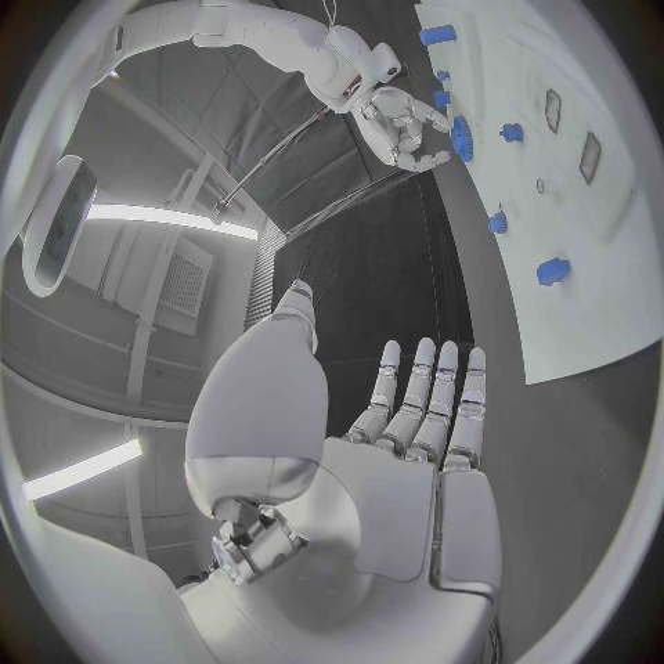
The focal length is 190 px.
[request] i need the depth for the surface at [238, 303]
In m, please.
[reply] 2.087 m, roughly.
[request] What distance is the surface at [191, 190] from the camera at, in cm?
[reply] Somewhere near 175.7 cm.
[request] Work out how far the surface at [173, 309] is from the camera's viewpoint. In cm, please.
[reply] Depth: 176.8 cm.
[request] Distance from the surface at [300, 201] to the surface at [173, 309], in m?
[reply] Looks like 1.840 m.
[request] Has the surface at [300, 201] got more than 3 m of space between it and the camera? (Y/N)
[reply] N
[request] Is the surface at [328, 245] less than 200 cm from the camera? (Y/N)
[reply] Y
